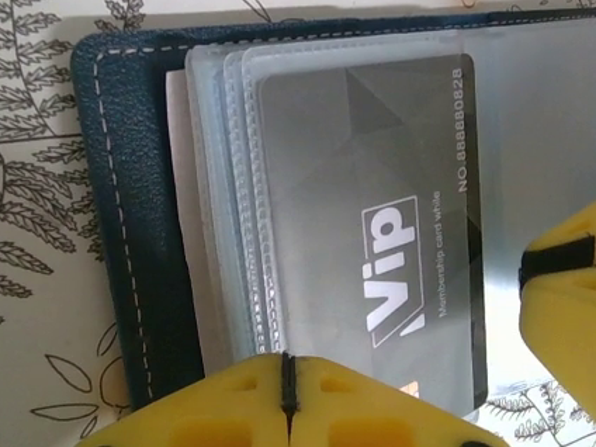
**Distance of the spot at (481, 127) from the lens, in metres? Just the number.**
0.125

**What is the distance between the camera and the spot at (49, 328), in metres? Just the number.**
0.091

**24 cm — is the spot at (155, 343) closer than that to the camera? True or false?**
true

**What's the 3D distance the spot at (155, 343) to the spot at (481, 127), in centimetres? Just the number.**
8.5

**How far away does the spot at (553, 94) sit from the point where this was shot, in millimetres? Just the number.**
140

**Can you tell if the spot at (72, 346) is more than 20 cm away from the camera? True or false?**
false

